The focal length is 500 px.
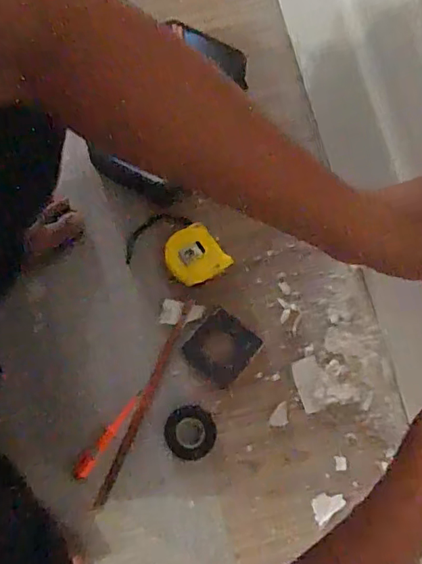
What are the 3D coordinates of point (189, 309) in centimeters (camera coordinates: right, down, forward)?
(-3.0, 3.9, 70.4)

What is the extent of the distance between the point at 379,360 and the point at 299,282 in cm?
15.2

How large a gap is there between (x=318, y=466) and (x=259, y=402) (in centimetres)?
11.1

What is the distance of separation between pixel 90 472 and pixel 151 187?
1.264 ft

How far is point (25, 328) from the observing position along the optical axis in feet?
2.256

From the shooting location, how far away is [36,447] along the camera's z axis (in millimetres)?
655

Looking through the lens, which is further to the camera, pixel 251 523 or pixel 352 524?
pixel 251 523

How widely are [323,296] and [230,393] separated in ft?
0.615

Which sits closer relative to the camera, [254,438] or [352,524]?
[352,524]

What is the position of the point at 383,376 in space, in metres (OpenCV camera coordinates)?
(0.235, 0.127, 0.696)

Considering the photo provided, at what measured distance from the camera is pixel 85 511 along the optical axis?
0.652 m

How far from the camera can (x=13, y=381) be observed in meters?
0.674

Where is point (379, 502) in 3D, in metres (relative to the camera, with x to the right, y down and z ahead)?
(0.113, 0.147, 0.346)

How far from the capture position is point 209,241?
0.683 m

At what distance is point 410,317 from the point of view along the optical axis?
0.690 meters

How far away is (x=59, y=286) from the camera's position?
27.29 inches

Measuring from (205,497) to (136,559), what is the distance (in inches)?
4.57

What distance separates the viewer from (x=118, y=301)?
0.704 meters

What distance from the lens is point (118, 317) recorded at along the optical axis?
70.3cm

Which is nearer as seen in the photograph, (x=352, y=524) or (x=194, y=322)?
(x=352, y=524)

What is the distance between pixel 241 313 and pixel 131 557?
34.5 centimetres
